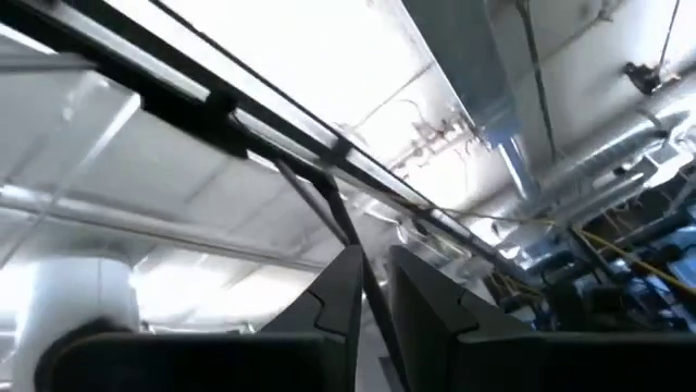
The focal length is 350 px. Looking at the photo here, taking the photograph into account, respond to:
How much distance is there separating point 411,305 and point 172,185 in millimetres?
2759

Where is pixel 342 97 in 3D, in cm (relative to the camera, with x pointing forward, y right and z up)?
(256.5, -2.3, 74.1)

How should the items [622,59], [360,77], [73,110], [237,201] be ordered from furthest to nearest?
[622,59]
[237,201]
[360,77]
[73,110]

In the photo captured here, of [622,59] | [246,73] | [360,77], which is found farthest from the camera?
[622,59]

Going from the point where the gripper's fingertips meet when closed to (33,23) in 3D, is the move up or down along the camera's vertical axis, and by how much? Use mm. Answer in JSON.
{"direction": "up", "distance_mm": 253}

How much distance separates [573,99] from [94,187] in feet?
14.229

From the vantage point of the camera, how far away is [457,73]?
251.2 centimetres

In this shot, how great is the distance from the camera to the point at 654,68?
359.5 centimetres

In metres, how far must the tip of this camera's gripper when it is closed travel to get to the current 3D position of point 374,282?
0.812

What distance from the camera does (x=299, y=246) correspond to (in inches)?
149.51

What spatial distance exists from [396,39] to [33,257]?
9.622 feet

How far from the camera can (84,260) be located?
2669mm

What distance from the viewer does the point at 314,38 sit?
2142 mm

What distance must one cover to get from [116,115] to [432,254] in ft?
13.343

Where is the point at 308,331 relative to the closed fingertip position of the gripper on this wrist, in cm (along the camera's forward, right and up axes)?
(-5.1, -1.7, -0.3)

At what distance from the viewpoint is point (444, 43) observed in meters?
2.256

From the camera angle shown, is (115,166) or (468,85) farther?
(468,85)

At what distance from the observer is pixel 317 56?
223.8 cm

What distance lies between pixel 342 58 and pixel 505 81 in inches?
53.14

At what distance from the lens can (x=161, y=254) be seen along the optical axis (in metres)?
3.055

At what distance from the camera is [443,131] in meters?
3.237

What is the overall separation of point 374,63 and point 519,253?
426.1 centimetres

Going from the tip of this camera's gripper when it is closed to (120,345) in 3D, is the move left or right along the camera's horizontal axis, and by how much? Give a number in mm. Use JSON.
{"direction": "left", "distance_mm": 33}

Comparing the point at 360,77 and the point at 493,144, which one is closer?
the point at 360,77

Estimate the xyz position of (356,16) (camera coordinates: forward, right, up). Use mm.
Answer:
(2135, 67, 1108)

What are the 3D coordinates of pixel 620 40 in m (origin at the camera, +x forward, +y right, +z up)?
(3.173, 2.501, 1.440)
